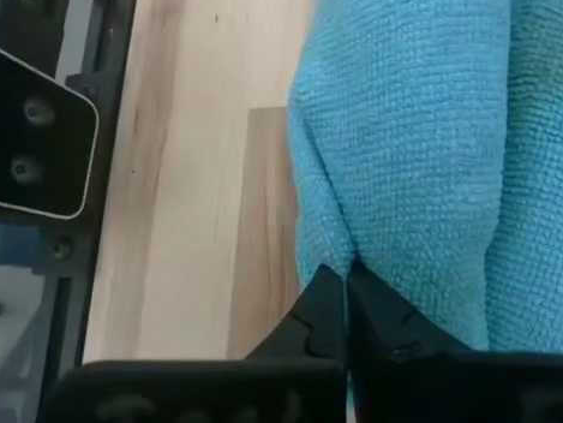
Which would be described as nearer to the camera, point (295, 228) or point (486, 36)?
point (486, 36)

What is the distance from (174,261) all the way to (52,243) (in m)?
0.044

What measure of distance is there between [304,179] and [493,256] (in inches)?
1.88

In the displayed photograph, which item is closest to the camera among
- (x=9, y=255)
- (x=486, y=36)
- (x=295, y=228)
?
(x=486, y=36)

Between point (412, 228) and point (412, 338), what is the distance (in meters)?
0.027

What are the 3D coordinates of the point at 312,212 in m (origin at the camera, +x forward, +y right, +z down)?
(0.093, 0.007, 0.000)

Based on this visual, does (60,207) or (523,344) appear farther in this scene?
(60,207)

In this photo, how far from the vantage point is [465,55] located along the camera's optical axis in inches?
3.11

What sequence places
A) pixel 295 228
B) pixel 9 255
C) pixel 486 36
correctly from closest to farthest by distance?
pixel 486 36 < pixel 295 228 < pixel 9 255

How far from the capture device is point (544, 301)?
84 mm

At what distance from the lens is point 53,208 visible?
0.118m

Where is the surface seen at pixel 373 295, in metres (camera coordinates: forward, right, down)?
(0.083, 0.020, 0.018)

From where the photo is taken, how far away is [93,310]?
0.390ft

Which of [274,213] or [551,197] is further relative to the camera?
[274,213]

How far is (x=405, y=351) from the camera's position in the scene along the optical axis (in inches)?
2.36

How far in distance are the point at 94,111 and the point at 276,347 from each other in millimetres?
105

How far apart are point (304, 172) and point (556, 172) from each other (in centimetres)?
5.7

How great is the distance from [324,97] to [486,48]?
0.035 meters

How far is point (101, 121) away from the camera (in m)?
0.130

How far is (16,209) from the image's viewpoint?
0.109 meters

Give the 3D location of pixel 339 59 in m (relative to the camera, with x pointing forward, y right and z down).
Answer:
(0.088, 0.013, -0.035)

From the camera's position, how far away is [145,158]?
0.402 ft

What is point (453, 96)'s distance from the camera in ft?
0.258
